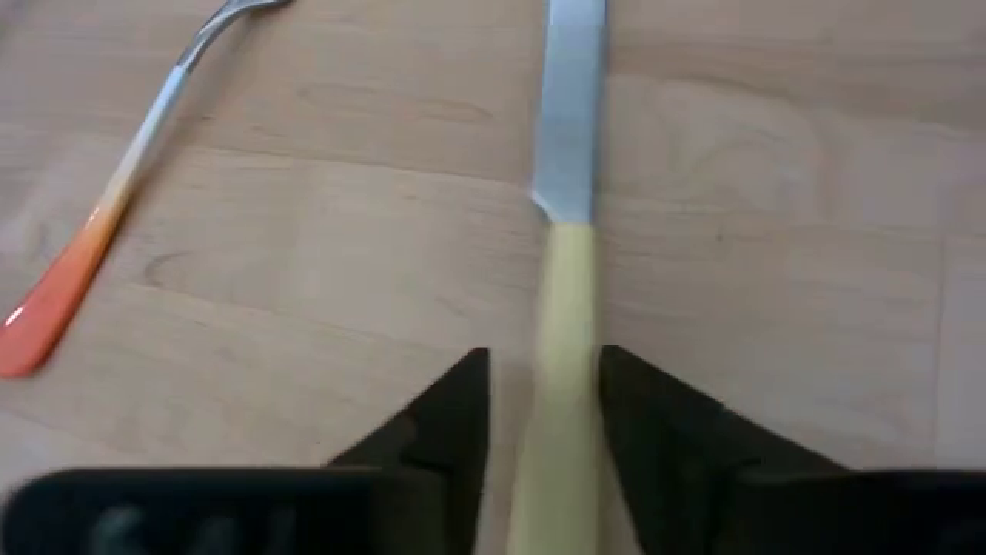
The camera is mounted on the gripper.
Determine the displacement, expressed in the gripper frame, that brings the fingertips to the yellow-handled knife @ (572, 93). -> Right by 1.1 centimetres; up by 5.6 centimetres; forward by 5.0 centimetres.
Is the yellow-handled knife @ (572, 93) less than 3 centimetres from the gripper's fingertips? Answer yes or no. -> No.
